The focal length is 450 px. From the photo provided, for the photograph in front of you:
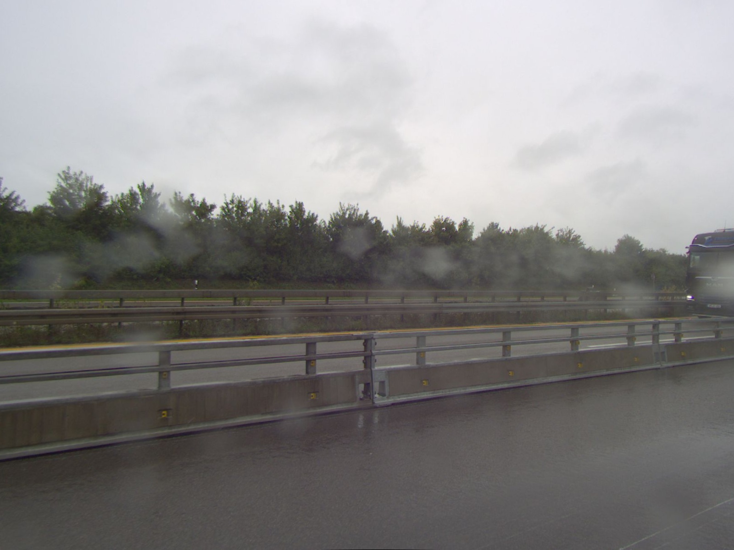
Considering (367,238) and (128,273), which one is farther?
(367,238)

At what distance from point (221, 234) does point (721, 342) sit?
117 feet

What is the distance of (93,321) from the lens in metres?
10.9

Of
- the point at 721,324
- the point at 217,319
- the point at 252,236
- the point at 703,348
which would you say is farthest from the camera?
the point at 252,236

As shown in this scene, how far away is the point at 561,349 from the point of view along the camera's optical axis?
279 inches

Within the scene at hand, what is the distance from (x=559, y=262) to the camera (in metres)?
55.0

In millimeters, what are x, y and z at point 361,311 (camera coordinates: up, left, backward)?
(-1111, 173, -14089)

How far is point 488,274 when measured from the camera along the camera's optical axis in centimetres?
4947

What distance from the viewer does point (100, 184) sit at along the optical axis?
32.6m

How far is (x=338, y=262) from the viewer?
41227mm

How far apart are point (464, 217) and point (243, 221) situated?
906 inches

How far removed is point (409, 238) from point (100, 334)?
36.1 m

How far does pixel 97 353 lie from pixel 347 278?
110 feet

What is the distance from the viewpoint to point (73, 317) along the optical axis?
10.2 m

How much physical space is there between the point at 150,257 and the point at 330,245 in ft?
50.2

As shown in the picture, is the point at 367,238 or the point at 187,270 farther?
the point at 367,238

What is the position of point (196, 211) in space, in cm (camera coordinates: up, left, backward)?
(476, 1323, -3562)

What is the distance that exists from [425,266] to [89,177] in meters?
29.6

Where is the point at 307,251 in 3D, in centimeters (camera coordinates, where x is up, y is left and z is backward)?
(201, 522, -4020)

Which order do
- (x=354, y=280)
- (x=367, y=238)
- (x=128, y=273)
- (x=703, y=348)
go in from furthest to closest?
(x=367, y=238)
(x=354, y=280)
(x=128, y=273)
(x=703, y=348)

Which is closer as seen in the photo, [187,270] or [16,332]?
[16,332]

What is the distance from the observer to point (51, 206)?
33.8 metres

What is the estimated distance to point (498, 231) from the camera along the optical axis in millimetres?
50495
